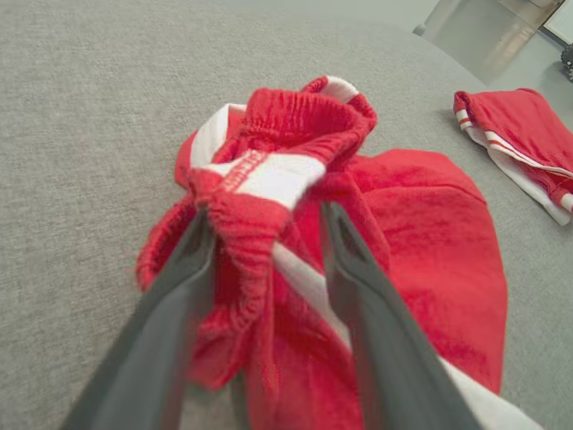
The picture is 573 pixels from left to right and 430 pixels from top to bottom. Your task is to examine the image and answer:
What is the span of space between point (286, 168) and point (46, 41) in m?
0.189

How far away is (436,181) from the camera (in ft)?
0.539

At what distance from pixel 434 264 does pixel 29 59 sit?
22.1 centimetres

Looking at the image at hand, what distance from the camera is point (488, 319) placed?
14.9cm

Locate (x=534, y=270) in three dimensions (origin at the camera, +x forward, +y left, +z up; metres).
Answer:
(0.266, -0.175, -0.039)

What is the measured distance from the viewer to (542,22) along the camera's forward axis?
3416 mm

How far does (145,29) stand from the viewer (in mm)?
234

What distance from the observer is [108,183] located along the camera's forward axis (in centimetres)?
15.1

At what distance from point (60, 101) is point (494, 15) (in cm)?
385.4

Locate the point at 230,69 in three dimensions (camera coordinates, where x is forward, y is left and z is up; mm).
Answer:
(243, 39, 102)

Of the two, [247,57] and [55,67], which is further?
[247,57]

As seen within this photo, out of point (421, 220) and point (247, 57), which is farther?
point (247, 57)

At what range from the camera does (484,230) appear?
0.166 m

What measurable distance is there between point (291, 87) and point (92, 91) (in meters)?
0.136

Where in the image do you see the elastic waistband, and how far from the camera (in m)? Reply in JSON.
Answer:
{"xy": [245, 234], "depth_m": 0.077}

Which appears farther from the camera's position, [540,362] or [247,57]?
[247,57]

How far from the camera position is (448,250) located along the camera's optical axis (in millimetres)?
154

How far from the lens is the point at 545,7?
12.029 ft
